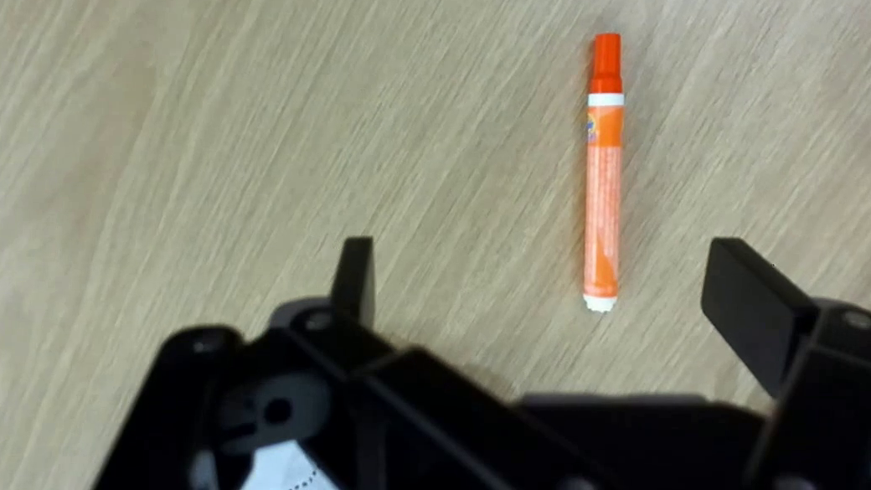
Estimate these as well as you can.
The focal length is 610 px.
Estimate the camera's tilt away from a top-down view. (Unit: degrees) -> 12
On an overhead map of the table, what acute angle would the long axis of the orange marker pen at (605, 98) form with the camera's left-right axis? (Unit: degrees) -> 90
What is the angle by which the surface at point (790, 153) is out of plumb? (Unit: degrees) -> 90
